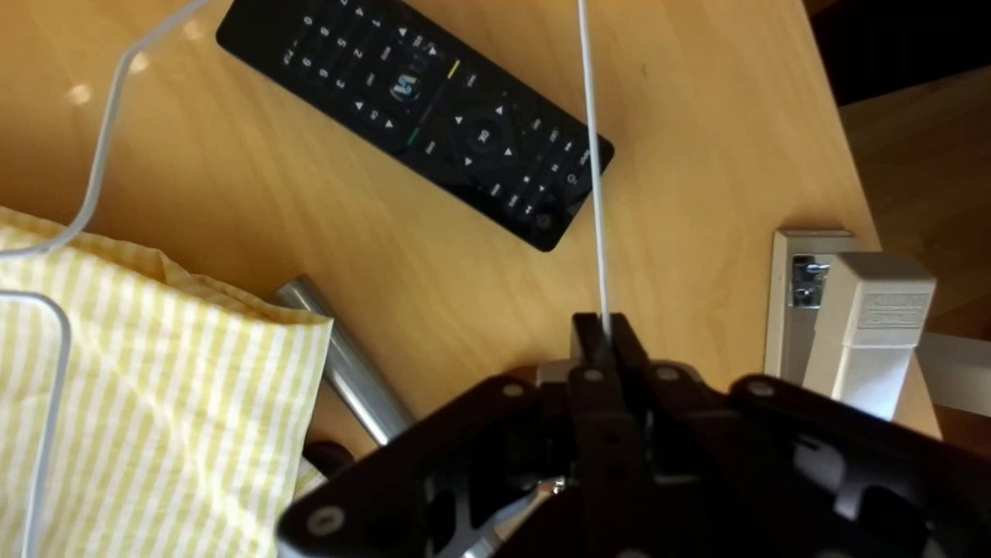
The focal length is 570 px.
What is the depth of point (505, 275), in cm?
27.2
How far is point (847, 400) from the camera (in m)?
0.234
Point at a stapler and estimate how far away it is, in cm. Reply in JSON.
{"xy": [868, 325], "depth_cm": 22.4}
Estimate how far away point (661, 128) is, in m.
0.267
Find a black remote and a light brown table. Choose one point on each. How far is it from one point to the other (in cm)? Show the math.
Black remote: pixel (434, 116), depth ≈ 23.8 cm
Light brown table: pixel (696, 194), depth ≈ 27.2 cm
Offset in the image plane ≈ 12.4 cm
Depth offset = 27.2 − 23.8 = 3.4 cm
Distance = √(offset in the image plane² + depth offset²) = √(12.4² + 3.4²) = 12.9 cm
